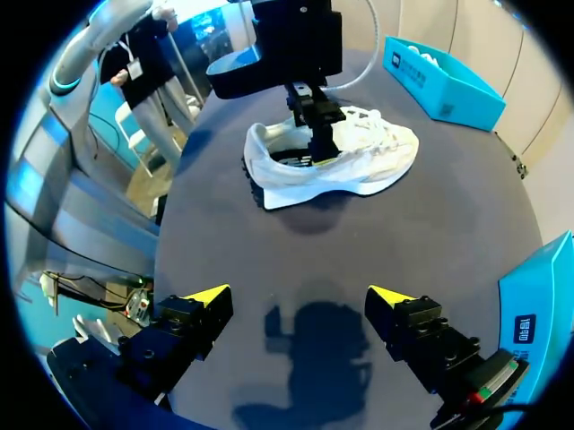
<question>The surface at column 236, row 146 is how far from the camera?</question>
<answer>0.363 meters</answer>
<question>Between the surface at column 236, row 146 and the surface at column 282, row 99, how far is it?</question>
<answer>0.189 meters</answer>
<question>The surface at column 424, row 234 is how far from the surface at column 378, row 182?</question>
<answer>0.111 meters</answer>
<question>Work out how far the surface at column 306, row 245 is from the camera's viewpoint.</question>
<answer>0.265 meters</answer>
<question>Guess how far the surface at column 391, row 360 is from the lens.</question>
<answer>0.184 meters</answer>
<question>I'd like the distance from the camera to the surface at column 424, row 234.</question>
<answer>0.248 meters</answer>
